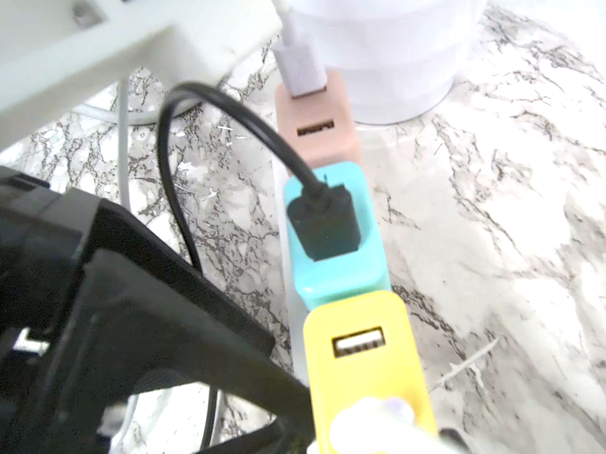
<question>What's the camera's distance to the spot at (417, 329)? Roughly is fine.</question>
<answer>Roughly 145 mm.</answer>
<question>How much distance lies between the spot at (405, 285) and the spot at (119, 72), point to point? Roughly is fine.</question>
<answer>Somewhere around 127 mm.</answer>
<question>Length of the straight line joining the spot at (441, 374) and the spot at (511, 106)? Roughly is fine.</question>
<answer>It comes to 152 mm.</answer>
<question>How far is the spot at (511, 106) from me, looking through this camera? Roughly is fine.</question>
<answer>I'd say 193 mm.</answer>
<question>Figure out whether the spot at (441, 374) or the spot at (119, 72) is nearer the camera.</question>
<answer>Should be the spot at (119, 72).</answer>
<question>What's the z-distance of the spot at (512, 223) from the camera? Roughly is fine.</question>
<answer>It's roughly 157 mm from the lens.</answer>
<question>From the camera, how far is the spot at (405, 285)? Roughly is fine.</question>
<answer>The depth is 156 mm.</answer>
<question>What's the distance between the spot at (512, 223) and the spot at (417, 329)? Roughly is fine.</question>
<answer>Around 69 mm, point to point.</answer>
